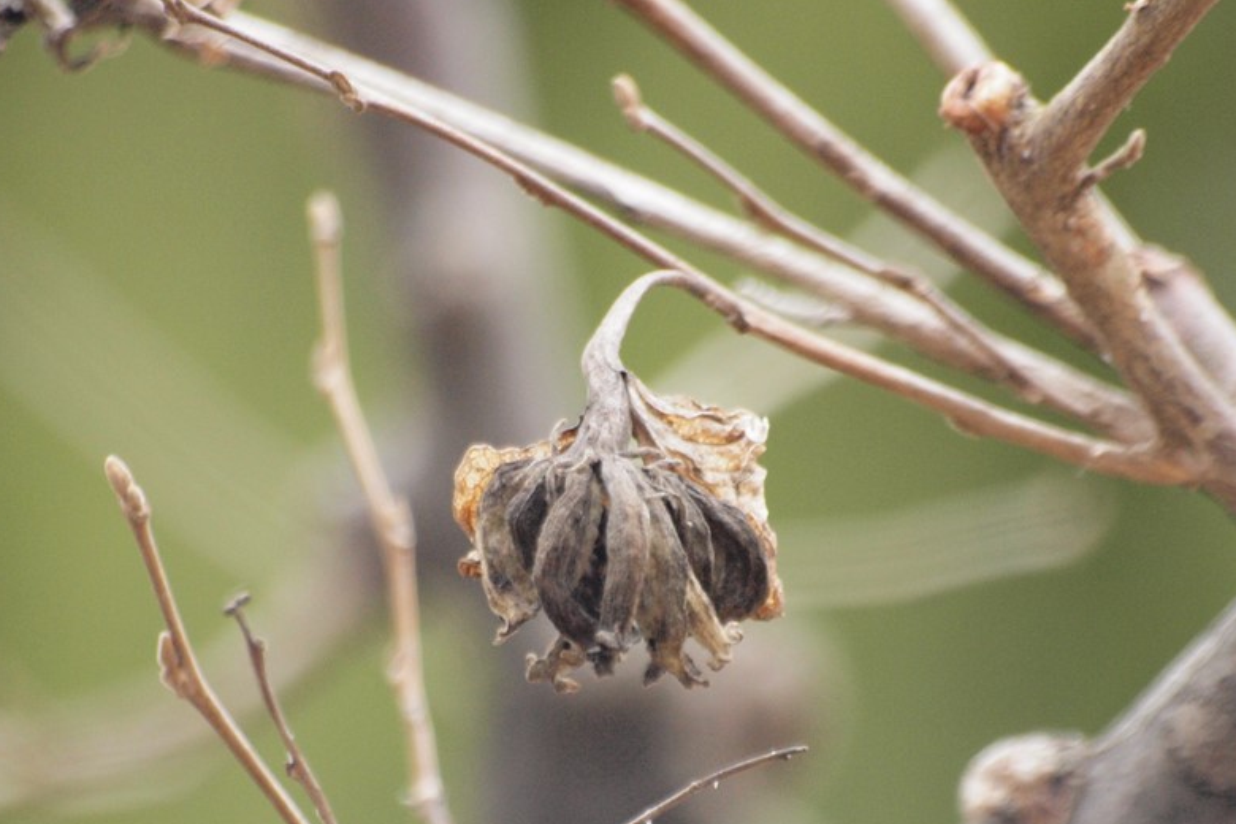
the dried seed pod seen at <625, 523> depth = 0.200 m
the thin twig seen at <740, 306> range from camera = 0.223 m
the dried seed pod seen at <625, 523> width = 0.028 m
